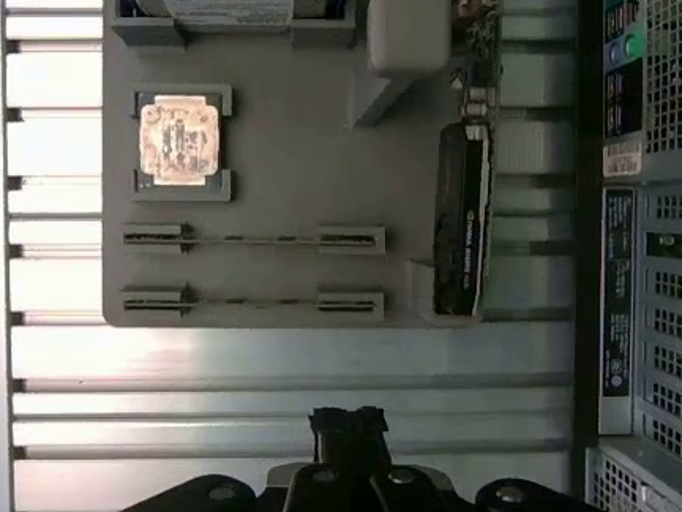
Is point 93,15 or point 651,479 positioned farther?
point 93,15

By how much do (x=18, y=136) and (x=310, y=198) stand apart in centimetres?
17.4

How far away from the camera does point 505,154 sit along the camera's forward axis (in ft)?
1.22

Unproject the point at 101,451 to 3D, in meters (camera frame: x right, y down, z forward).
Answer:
(-0.142, 0.116, 0.365)

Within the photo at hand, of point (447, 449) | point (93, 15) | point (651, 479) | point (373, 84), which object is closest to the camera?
point (373, 84)

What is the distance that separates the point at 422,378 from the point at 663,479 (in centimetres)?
13.0

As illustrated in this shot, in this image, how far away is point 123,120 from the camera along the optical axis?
1.130ft

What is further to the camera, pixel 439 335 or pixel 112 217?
pixel 439 335

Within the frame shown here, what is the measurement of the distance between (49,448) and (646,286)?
0.36 m

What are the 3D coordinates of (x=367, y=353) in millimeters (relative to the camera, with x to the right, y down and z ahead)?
(15, 57, 372)

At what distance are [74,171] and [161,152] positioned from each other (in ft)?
0.20

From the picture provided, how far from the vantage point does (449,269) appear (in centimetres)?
30.9

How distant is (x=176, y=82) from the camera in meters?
0.33

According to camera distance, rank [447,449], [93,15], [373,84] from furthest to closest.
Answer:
[447,449] > [93,15] > [373,84]

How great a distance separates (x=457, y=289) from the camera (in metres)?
0.30

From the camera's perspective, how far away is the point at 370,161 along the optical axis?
0.36 metres

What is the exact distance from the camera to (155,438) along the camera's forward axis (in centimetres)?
36.6

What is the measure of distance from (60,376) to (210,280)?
108mm

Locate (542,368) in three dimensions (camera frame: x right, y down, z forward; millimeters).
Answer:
(120, 67, 383)

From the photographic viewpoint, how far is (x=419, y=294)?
347 mm

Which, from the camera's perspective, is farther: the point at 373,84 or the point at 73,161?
the point at 73,161

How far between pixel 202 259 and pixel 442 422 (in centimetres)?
17.2

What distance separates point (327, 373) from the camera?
37.1 centimetres
